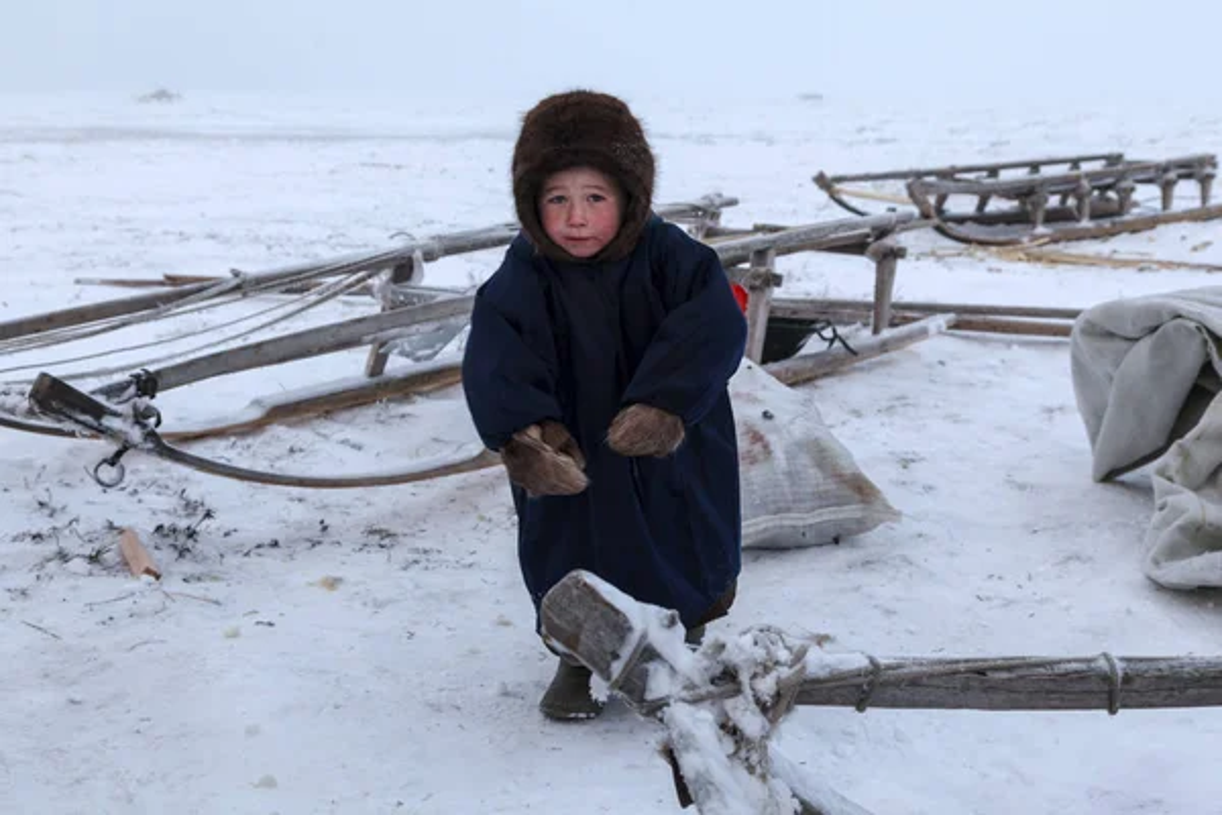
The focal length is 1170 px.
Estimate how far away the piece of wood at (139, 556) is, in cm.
348.9
